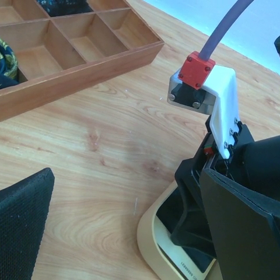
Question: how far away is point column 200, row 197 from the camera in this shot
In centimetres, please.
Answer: 19.6

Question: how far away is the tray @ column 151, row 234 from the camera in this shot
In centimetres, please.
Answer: 24.7

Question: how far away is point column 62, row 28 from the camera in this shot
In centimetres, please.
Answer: 35.7

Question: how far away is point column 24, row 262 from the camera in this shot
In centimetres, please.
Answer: 10.6

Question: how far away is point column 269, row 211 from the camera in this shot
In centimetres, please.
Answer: 8.4

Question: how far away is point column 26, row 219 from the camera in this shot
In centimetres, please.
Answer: 10.7

